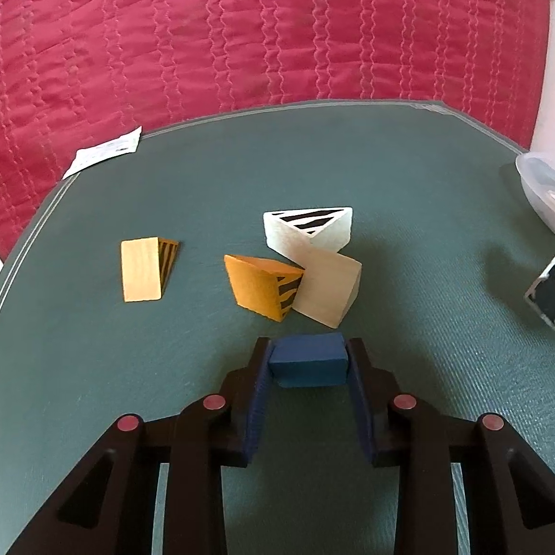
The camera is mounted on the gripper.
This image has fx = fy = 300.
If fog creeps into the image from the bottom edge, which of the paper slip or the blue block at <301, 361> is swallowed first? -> The blue block.
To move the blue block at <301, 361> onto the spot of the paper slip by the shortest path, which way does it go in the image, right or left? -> Left.
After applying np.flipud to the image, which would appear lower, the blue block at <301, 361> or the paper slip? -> The paper slip.
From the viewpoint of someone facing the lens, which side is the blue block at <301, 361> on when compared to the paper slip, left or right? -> Left.
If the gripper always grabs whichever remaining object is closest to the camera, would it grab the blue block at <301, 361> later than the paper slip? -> No.
